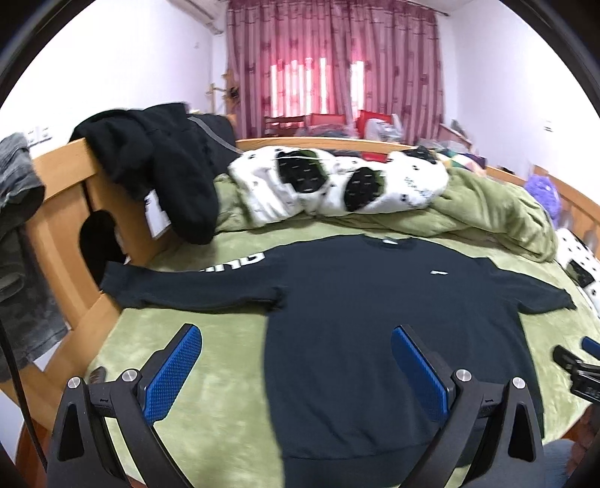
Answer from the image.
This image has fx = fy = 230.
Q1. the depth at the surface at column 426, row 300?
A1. 44.8 centimetres

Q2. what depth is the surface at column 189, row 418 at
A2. 24.7 centimetres

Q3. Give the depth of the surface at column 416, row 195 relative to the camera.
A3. 64.0 centimetres

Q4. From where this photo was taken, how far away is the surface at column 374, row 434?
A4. 22.6 centimetres

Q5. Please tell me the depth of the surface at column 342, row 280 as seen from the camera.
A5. 50.7 centimetres

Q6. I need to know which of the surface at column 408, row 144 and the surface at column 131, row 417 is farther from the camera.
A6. The surface at column 408, row 144

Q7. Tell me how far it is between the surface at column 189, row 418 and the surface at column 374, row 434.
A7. 25.5 centimetres

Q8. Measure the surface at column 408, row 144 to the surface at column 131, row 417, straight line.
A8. 277.7 centimetres

